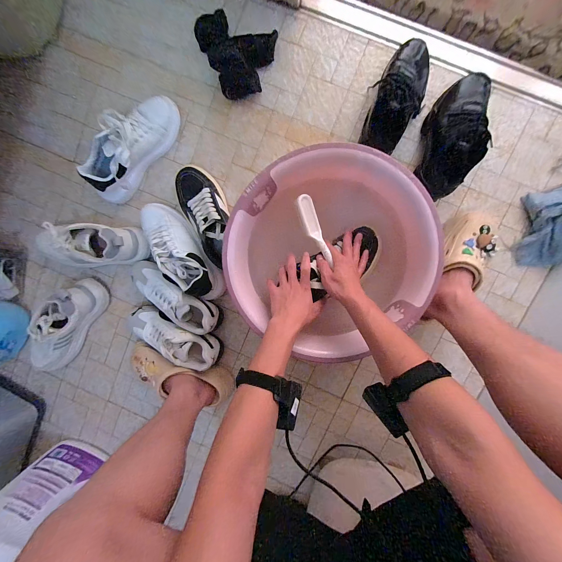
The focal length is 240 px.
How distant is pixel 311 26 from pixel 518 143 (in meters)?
0.558

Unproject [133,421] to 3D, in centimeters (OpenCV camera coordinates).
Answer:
(-43.6, 41.6, 72.5)

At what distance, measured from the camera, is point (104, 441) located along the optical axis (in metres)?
0.740

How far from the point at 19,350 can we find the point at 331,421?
898 millimetres

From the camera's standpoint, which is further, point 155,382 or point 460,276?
point 155,382

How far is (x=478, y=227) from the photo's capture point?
1.702ft

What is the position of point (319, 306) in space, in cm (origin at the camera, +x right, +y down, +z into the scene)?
(7.7, 5.2, 49.8)

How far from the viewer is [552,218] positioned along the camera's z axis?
0.552 metres

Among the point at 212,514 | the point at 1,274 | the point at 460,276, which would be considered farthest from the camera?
the point at 1,274

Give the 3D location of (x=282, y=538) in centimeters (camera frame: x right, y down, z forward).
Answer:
(0.3, 42.0, 39.9)

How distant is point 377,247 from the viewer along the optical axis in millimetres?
550

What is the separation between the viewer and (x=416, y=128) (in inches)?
22.64

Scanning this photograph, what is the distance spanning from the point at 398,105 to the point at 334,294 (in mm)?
398

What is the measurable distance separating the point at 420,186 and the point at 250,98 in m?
0.453

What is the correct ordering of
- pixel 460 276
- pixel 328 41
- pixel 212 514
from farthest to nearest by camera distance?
pixel 328 41
pixel 460 276
pixel 212 514

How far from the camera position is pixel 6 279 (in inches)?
25.93

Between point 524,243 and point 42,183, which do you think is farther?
point 42,183

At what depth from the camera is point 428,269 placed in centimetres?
46.8

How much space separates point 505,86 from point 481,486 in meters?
0.777

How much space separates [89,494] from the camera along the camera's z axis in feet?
0.859

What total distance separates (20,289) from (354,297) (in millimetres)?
883

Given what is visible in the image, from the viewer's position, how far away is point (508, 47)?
54.5 cm

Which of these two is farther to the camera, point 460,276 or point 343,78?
point 343,78
